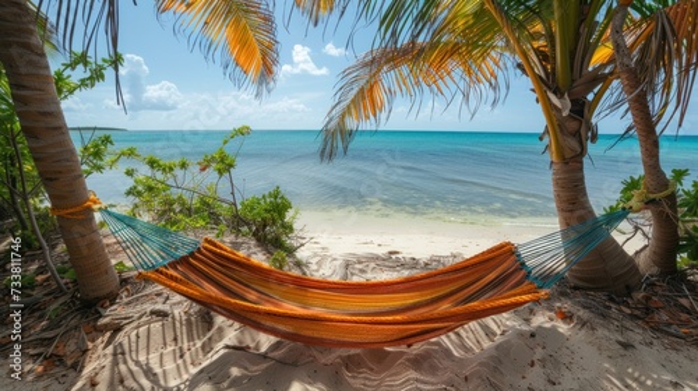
<question>The palm tree trunk near (x=607, y=252) vs the hammock knot near (x=80, y=208): is the first one farther from the camera?</question>
<answer>Yes.</answer>
<question>how far away is the spot at pixel (x=472, y=25) from the camera in this shot
Measure in cm.</question>
<answer>278</answer>
<question>Depth of the spot at pixel (x=501, y=256) from the viewer? Measure in cm.</question>
<answer>244</answer>
<question>Find the distance between the palm tree trunk near (x=607, y=252) and the hammock knot near (x=80, y=208). Measure in cm.</question>
<answer>314</answer>
<question>Tell me the distance from the camera to the spot at pixel (x=4, y=111). Measure in cm.</question>
<answer>247</answer>
<question>Estimate how far from the lens the spot at pixel (x=574, y=208) is. Measure in cm.</question>
<answer>275</answer>
<question>Give me the direct distance from the spot at pixel (x=501, y=256) to the spot at pixel (x=472, y=25). Measure in cm.</question>
<answer>146</answer>
